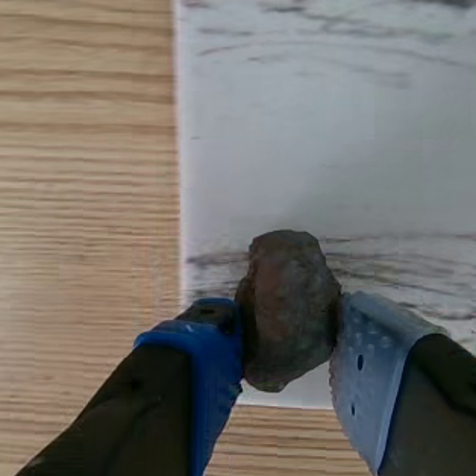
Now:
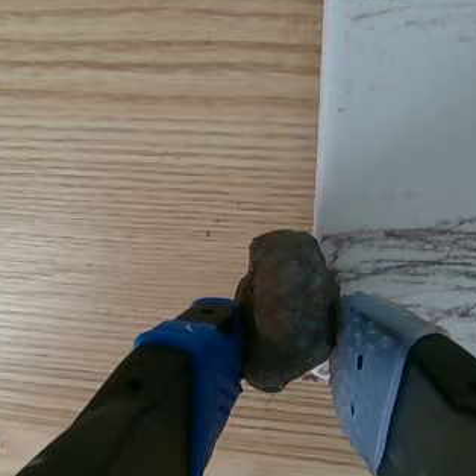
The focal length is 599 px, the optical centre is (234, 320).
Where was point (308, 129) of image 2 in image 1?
[172, 155]
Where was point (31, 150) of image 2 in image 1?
out of view
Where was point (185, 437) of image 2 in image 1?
on the gripper
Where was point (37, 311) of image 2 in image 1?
out of view
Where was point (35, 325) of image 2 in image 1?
out of view
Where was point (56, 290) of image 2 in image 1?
out of view
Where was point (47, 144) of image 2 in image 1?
out of view
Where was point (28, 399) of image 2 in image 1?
out of view
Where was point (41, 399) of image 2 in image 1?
out of view
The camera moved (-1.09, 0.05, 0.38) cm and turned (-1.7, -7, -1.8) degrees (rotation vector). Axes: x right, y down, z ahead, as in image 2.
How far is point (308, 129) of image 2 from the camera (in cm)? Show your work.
In image 1: (172, 155)
Lens distortion: small
Without the rotation = (172, 155) rotated by (1.7, 7, 1.8) degrees = (251, 136)
Disparity in x = 251 − 308 = -57 px
Pixels from centre = 251 − 234 = 17 px
Depth = (focal length × move right − pixels from centre × move ahead) / disparity = (599 × (-1.09) − 17 × 0.38) / (-57) = (-652.91 − 6.46) / (-57) = -659.37 / (-57) = 11.6 cm
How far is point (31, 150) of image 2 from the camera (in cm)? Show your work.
In image 1: out of view, so can't triangulate
Depth by eye ≈ 12.8 cm
